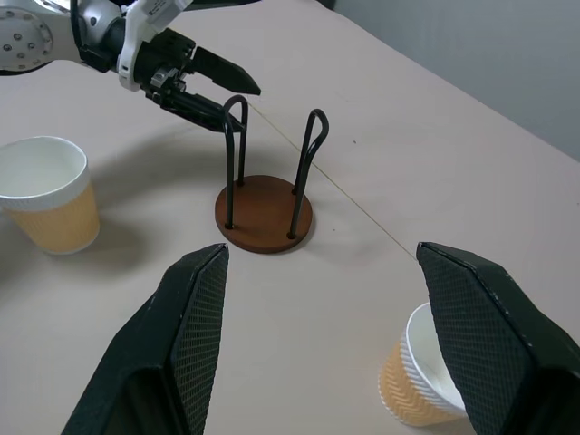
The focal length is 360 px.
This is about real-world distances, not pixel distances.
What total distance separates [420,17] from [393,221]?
68.9 centimetres

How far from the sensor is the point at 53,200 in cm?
27.0

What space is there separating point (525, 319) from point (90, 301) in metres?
0.30

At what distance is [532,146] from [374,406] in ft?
1.65

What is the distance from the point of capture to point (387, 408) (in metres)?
0.27

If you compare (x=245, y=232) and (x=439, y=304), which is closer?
(x=439, y=304)

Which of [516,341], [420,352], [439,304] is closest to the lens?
[516,341]

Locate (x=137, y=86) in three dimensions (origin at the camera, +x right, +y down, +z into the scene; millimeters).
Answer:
(-132, -117, 316)

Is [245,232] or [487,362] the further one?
[245,232]

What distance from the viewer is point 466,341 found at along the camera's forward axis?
78 mm

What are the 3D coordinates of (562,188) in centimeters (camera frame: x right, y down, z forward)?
(38.0, -4.1, 49.2)

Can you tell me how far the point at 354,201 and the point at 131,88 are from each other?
0.25m

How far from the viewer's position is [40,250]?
1.008ft

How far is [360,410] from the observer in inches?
10.41

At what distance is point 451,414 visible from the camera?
0.22 meters

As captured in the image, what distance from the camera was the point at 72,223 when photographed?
29.7cm

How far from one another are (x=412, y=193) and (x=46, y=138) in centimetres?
37.7

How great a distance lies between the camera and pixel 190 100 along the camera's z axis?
0.32 metres

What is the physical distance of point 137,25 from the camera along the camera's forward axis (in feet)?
0.92

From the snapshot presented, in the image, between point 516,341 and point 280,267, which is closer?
point 516,341

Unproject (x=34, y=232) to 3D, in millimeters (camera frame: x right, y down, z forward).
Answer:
(-207, 11, 291)

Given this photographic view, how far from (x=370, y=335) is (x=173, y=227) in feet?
0.67

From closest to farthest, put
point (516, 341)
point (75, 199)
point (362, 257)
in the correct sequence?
point (516, 341)
point (75, 199)
point (362, 257)
